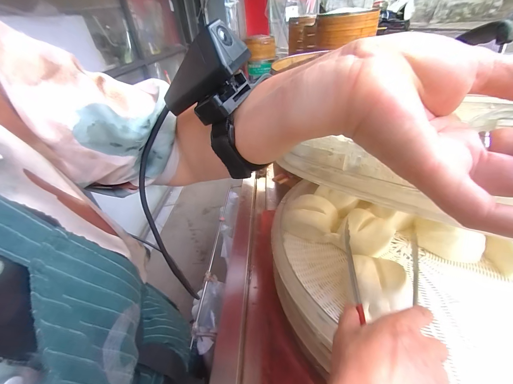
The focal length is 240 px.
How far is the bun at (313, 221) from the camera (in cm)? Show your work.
Edges: (282, 218), (338, 218)
Real size: about 11.7 cm
Size in the image = 338 - 282 = 56 px
Distance from the camera = focal length * real size / size in the image = 240 * 11.7 / 56 = 50.1 cm
